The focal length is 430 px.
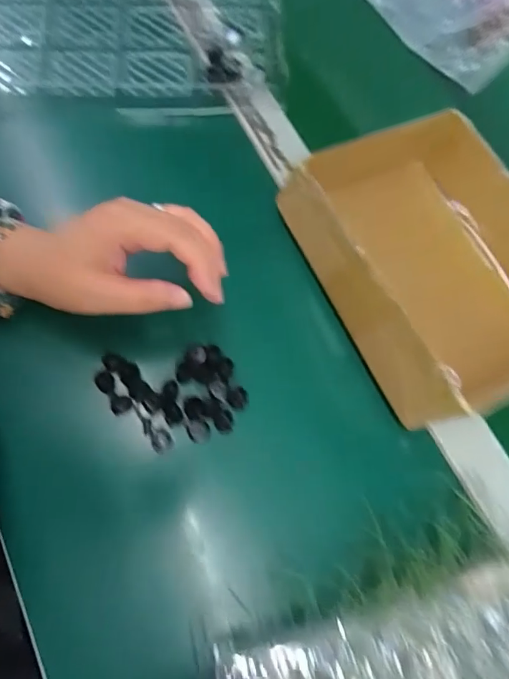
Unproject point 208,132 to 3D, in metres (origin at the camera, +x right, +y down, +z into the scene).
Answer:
(-0.047, -0.194, 0.399)

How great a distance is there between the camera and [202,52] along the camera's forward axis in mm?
408

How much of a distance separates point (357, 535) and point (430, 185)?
0.287 meters

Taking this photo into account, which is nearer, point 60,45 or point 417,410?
point 417,410

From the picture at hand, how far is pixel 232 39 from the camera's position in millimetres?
413

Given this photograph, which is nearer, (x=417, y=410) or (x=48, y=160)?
(x=417, y=410)

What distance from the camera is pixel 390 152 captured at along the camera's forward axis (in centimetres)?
38.2

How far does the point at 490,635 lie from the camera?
0.285m

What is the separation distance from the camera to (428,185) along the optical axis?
0.394 meters

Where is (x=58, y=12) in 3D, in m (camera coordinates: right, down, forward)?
(-0.192, -0.319, 0.388)

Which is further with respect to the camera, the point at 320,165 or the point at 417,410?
the point at 320,165

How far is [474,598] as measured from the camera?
0.953 feet

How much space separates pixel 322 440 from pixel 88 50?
16.38 inches

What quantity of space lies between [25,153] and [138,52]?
154 millimetres

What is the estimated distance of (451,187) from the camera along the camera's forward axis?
39.2cm

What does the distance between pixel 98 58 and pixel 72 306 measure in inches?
11.30

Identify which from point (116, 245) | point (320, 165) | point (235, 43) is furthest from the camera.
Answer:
point (235, 43)

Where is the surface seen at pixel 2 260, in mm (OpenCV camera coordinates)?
(-161, -50, 251)

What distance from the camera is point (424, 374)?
28.6 centimetres

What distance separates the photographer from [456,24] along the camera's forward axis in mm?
472

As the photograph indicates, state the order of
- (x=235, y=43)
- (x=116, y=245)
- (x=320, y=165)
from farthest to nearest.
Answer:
(x=235, y=43) → (x=320, y=165) → (x=116, y=245)

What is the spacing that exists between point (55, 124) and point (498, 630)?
0.519 m

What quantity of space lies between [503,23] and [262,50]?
0.761ft
